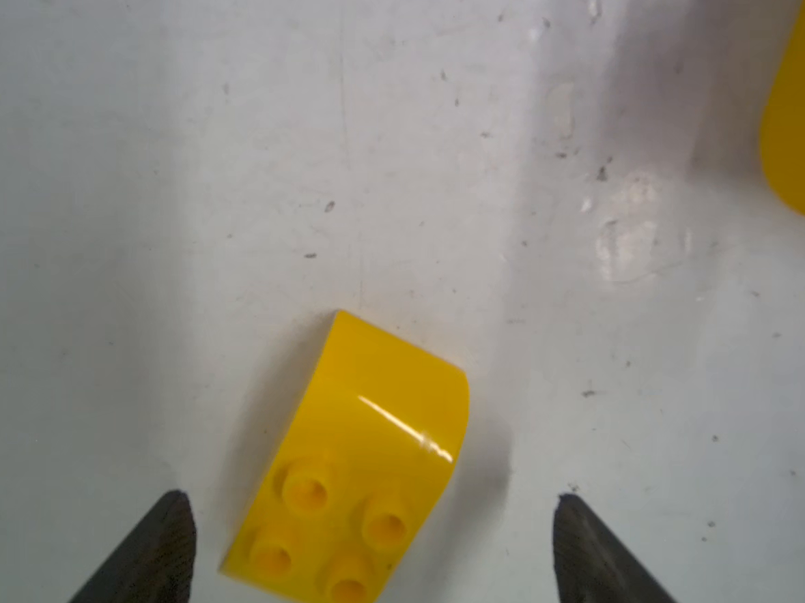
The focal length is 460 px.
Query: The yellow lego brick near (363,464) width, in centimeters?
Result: ~2.8 cm
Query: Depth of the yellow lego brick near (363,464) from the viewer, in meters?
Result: ~0.080 m
